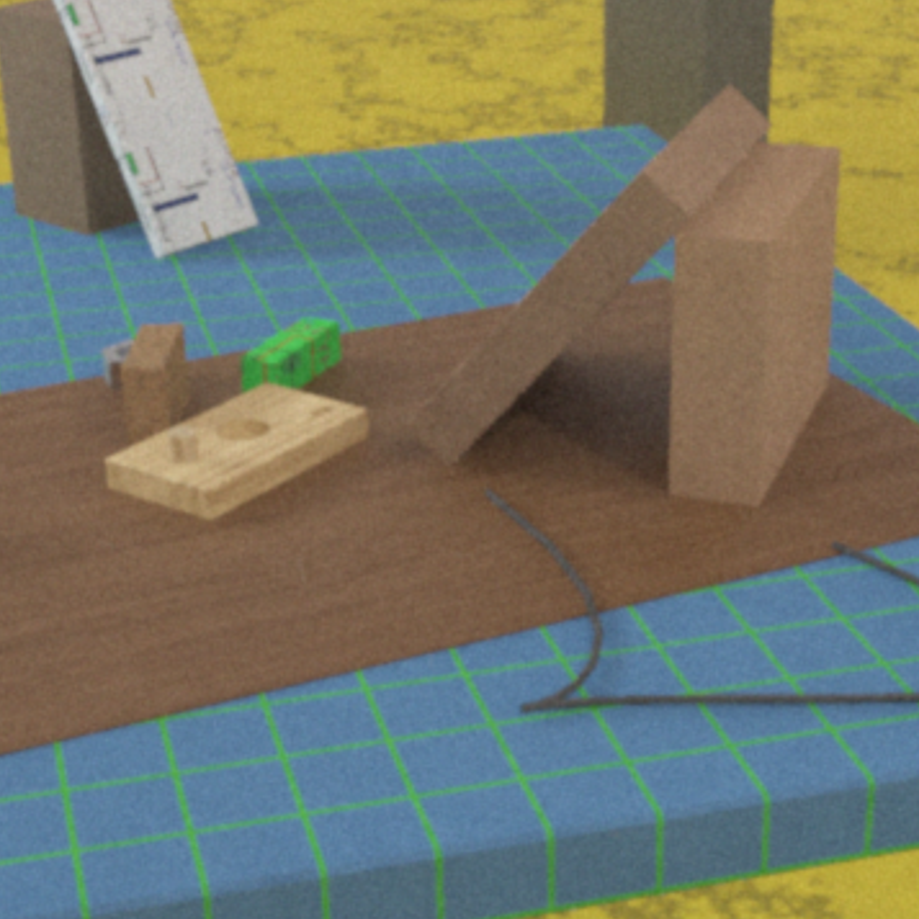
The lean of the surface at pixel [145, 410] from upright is 0°.
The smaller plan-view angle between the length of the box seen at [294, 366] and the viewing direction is 27°.
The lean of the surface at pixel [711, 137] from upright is 49°.
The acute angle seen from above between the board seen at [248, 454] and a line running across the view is 54°.
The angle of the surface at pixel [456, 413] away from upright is 0°.
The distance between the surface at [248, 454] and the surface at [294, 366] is 0.094 m.
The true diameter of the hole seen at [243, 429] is 0.021 m.
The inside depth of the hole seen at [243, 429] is 0.007 m.
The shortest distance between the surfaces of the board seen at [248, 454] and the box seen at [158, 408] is 0.007 m.
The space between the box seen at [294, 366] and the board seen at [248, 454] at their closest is 0.007 m.
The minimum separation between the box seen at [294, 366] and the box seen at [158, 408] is 0.022 m.
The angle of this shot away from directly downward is 66°.
